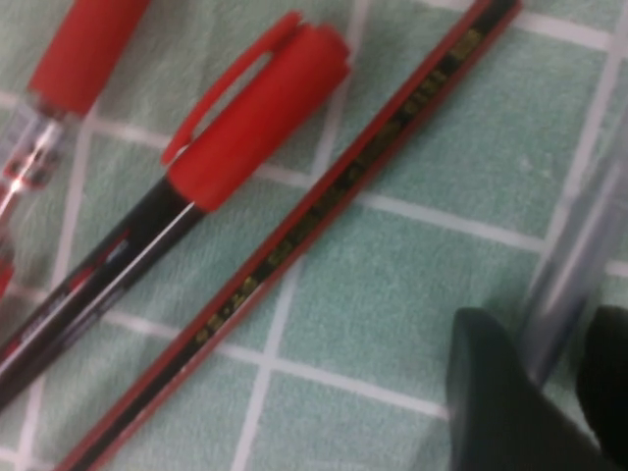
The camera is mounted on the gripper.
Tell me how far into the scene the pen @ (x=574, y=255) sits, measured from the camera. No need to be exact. about 12 centimeters
